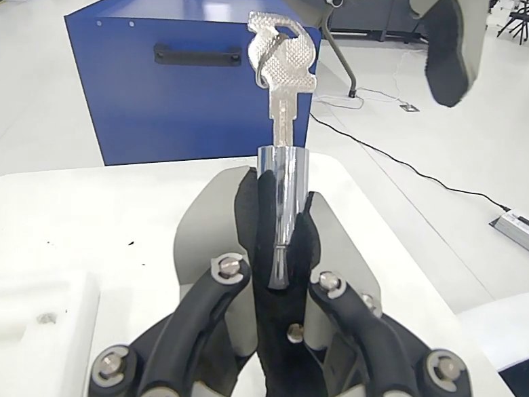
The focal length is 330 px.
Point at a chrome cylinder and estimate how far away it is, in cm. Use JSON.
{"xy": [288, 162], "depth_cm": 11.4}
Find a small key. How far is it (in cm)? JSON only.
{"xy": [279, 58], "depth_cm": 12.9}
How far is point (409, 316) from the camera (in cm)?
35.9
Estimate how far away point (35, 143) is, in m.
1.678
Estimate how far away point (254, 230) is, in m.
0.109
